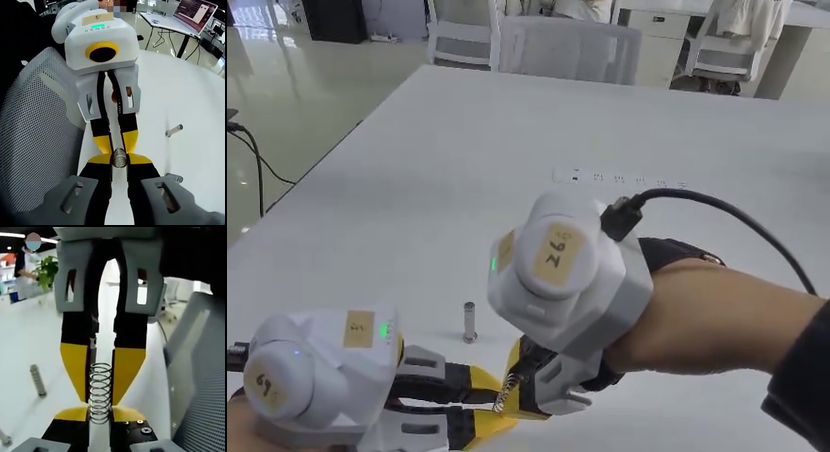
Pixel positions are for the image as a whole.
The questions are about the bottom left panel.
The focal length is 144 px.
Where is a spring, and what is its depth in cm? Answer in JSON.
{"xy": [100, 391], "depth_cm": 10.1}
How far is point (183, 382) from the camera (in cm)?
22.8
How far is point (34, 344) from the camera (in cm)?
37.5
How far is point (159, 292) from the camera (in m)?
0.089
